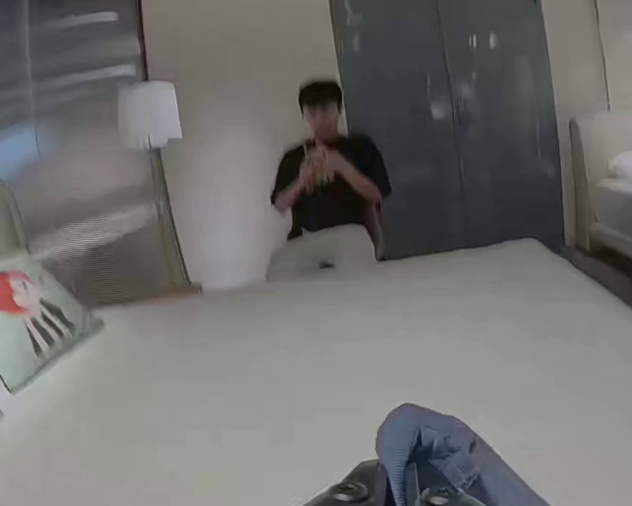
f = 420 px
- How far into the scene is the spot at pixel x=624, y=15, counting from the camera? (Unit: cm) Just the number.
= 221.8
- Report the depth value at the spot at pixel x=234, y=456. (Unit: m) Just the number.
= 0.557
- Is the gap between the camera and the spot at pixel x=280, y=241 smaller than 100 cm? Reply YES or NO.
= NO
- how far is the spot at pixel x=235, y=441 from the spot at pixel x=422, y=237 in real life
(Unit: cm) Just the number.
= 251.9
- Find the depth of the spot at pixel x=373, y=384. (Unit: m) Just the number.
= 0.667
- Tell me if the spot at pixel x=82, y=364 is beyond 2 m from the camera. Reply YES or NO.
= NO
